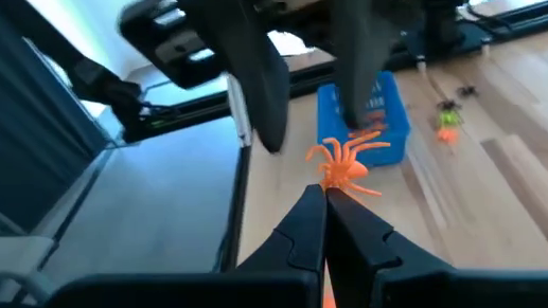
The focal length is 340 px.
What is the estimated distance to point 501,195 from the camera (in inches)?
13.99

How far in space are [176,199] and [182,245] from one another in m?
0.334

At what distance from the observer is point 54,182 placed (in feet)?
7.141

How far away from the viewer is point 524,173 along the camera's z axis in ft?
1.196

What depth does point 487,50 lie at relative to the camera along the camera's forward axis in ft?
1.790

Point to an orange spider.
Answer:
[347, 164]

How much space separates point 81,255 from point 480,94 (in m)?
1.923

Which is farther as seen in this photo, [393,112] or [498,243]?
[393,112]

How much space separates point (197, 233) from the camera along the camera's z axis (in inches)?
64.75

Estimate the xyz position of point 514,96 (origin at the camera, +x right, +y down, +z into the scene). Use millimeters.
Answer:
(336, -80, 455)

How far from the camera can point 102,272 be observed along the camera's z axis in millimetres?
1652

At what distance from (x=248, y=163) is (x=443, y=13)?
0.399 meters

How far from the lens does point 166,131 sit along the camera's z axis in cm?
70.5

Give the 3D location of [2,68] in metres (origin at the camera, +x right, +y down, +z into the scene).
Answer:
(-1.474, -0.468, 1.933)

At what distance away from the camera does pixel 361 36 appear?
12.3cm

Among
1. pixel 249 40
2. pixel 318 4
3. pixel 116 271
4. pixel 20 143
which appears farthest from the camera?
pixel 20 143

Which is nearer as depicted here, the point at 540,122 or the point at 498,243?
the point at 498,243

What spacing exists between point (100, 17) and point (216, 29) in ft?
10.725
